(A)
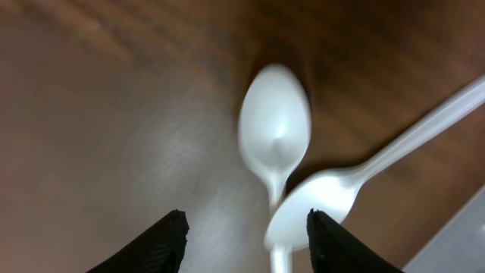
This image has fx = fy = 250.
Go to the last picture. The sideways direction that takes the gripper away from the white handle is left.
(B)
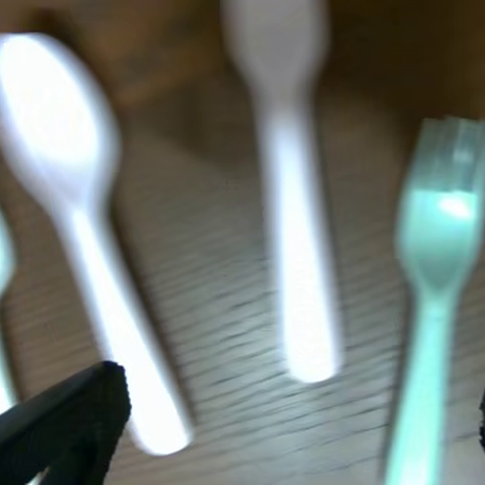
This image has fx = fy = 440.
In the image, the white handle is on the left.
